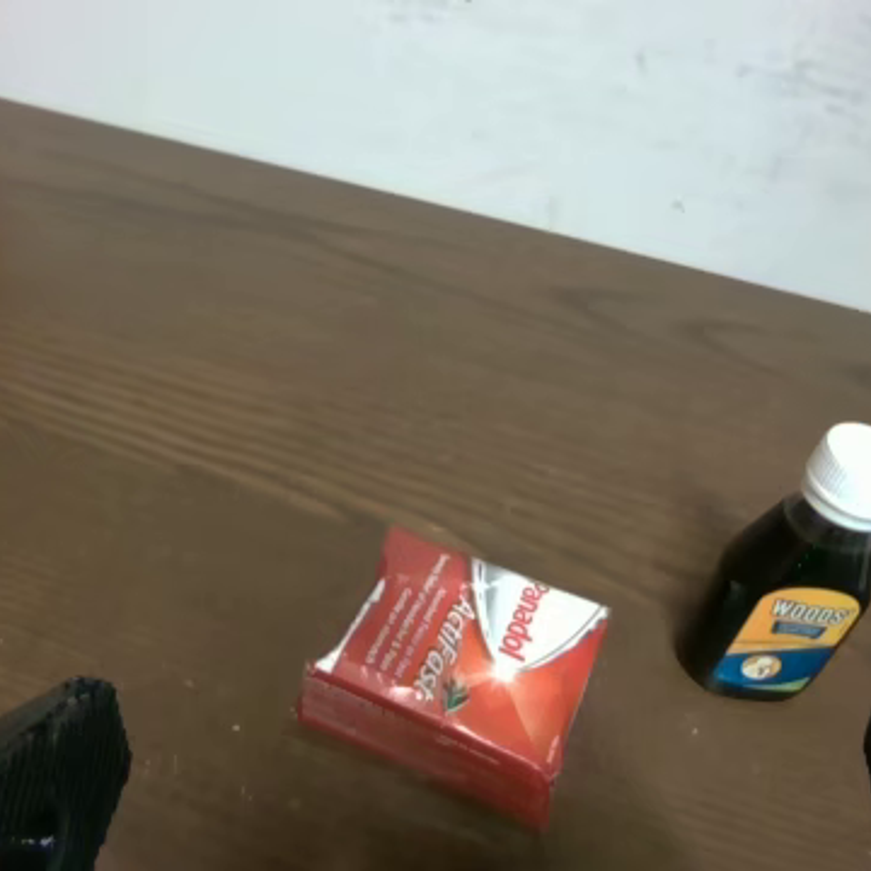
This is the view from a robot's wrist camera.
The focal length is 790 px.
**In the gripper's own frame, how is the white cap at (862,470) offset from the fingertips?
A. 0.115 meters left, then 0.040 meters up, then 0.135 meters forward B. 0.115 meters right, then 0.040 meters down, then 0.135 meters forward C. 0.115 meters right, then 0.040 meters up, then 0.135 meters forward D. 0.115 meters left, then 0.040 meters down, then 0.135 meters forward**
B. 0.115 meters right, then 0.040 meters down, then 0.135 meters forward

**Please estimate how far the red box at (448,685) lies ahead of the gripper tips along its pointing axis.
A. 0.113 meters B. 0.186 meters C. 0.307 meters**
A. 0.113 meters

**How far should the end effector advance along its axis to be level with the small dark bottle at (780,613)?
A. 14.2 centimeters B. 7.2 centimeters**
A. 14.2 centimeters

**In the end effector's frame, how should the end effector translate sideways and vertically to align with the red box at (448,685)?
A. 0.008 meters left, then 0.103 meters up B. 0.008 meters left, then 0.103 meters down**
B. 0.008 meters left, then 0.103 meters down

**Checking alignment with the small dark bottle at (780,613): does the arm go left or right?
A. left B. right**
B. right

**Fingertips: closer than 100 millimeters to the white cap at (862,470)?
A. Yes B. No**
B. No

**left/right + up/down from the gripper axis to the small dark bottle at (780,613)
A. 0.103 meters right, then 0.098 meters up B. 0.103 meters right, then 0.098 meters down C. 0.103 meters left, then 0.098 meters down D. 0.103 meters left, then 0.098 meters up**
B. 0.103 meters right, then 0.098 meters down

